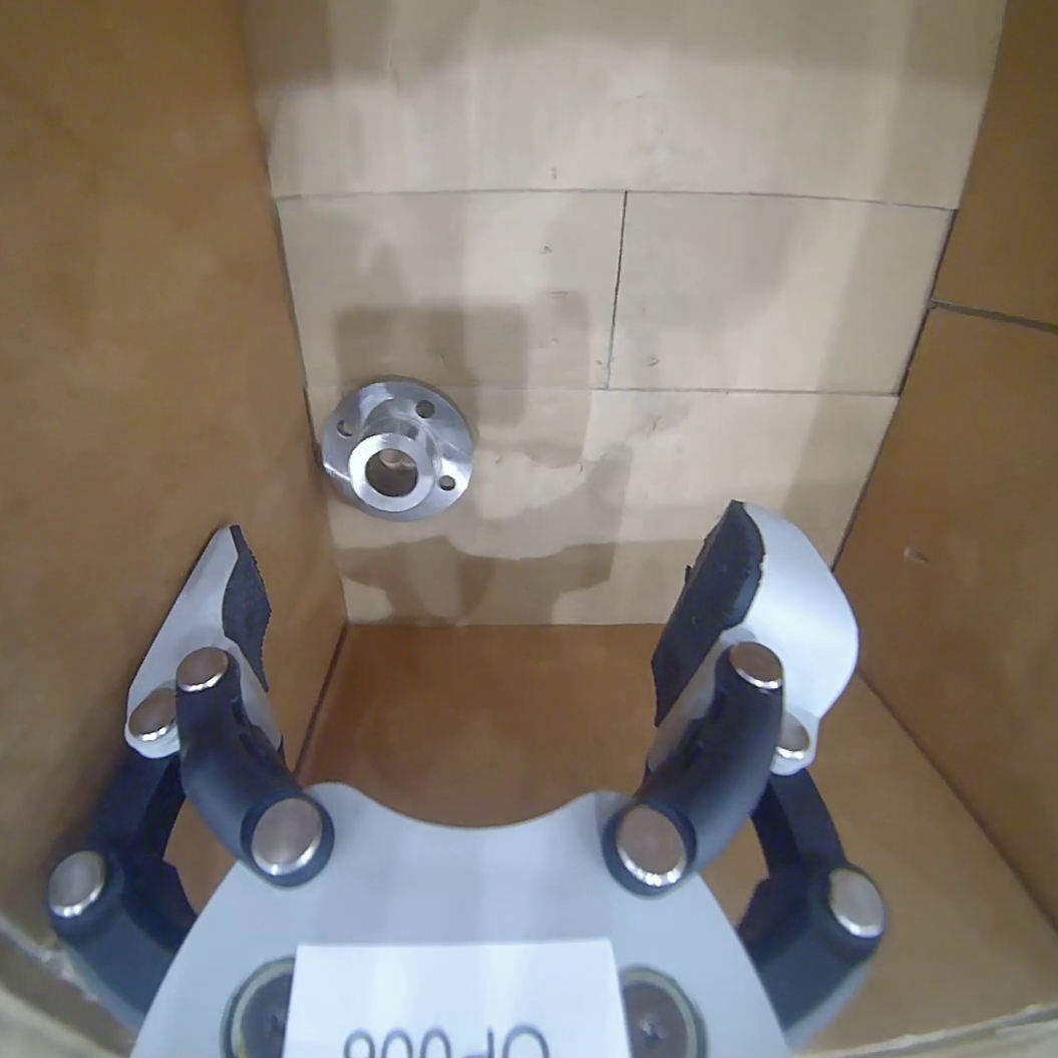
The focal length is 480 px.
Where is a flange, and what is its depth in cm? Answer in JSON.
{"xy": [383, 435], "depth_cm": 18.2}
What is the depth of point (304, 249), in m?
0.17
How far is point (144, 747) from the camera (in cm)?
8.1
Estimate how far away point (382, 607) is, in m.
0.24
